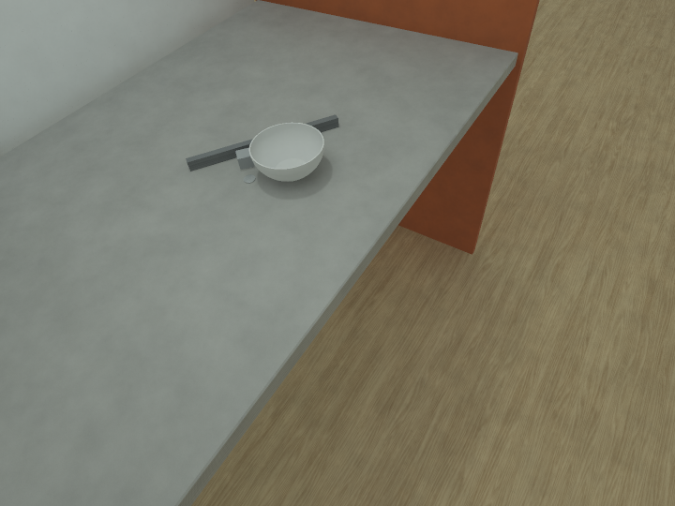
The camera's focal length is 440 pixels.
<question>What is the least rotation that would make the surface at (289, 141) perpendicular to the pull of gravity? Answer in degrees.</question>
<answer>55</answer>
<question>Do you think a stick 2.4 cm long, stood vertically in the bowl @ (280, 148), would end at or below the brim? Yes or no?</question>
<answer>Yes</answer>
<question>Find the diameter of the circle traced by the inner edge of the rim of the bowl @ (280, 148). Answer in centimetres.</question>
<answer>11.0</answer>
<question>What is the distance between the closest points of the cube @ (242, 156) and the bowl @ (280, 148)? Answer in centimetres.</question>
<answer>1.2</answer>
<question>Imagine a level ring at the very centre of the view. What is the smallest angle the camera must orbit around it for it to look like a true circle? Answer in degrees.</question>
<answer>40</answer>
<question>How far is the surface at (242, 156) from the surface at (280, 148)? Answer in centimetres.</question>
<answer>6.4</answer>
